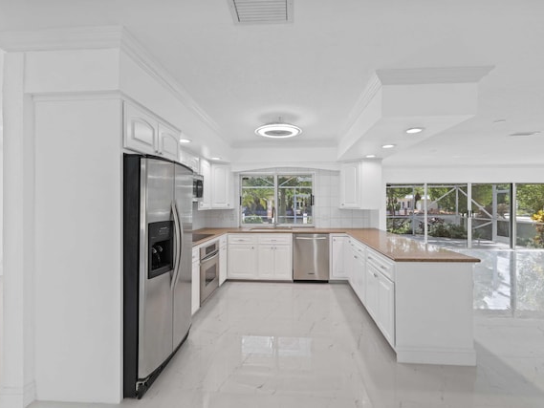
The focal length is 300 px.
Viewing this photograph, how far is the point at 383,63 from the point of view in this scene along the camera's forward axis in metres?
2.23

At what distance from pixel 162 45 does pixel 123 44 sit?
0.79ft

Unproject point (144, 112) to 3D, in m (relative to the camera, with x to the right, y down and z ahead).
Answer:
(-0.97, -0.70, 2.26)

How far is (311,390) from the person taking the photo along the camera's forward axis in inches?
83.3

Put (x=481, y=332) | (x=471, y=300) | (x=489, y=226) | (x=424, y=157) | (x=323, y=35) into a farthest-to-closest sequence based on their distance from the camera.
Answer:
(x=489, y=226) > (x=424, y=157) > (x=481, y=332) > (x=471, y=300) > (x=323, y=35)

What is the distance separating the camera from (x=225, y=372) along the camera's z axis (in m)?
2.36

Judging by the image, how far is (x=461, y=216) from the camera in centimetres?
822

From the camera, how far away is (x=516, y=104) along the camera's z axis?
3.21 metres

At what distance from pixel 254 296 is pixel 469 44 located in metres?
3.68

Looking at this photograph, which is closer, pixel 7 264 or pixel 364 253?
pixel 7 264

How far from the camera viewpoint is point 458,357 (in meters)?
2.43

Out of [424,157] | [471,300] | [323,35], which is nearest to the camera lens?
[323,35]

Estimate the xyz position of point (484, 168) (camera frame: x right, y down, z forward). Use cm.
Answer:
(580, -97, 798)

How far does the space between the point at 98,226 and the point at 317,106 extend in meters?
2.42

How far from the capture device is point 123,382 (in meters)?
2.01

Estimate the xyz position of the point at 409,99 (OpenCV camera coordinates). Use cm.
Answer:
(114, -86, 243)

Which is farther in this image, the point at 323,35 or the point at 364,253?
the point at 364,253

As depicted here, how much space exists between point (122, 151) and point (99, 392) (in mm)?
1609

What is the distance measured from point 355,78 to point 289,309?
2739mm

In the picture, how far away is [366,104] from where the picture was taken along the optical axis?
9.48 ft

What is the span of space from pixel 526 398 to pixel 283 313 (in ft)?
7.39

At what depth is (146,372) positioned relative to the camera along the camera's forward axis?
2.06m

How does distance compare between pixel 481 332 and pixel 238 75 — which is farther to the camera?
pixel 481 332
